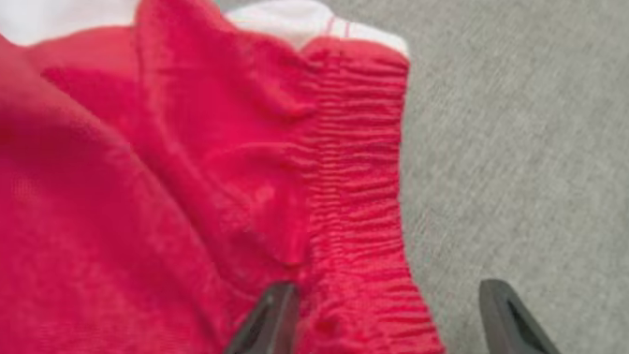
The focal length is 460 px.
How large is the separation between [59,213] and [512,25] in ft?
0.485

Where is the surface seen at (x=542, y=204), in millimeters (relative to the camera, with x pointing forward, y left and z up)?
(119, -63, -7)

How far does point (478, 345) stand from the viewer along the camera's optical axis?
0.324 feet

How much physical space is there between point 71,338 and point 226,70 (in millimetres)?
67

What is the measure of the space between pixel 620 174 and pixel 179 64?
0.123 meters

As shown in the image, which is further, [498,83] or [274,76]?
[498,83]

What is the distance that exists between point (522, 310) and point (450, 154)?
5.6 centimetres

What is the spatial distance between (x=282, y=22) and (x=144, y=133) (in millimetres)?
41

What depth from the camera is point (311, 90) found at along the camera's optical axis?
10.9cm

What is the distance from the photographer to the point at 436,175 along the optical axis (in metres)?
0.124

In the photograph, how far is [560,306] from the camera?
103mm

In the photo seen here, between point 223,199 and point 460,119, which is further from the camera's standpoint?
point 460,119

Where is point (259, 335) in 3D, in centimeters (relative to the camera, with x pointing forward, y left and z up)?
(8.5, 1.0, -3.0)

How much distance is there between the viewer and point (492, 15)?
16.5cm

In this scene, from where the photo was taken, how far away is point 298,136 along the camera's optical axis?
10.9 cm

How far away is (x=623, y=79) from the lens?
149mm

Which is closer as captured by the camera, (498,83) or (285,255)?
(285,255)

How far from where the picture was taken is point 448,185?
0.400 feet

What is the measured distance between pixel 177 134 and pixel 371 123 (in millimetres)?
43

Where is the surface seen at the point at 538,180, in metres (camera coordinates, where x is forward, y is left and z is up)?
(0.124, -0.063, 0.000)

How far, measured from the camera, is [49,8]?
15.9cm
